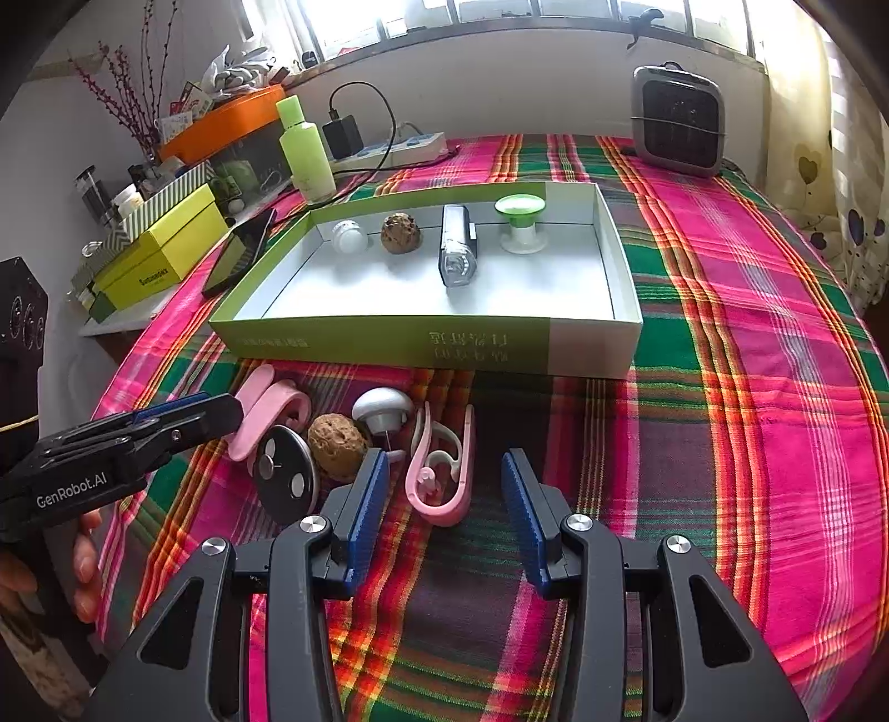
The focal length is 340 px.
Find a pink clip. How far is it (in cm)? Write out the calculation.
Location: (421, 485)
Edges: (410, 461), (472, 467)
Apparent size = sqrt((472 - 410)^2 + (467 - 461)^2) = 62 px
Real size ≈ 2.2 cm
Depth = focal length * real size / apparent size = 340 * 2.2 / 62 = 12.1 cm
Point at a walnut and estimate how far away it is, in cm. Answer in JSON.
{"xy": [399, 236], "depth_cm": 22.7}
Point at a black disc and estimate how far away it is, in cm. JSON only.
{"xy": [285, 475], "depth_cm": 12.7}
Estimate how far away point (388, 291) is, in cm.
21.6
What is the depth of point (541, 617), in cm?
9.1
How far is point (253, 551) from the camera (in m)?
0.069
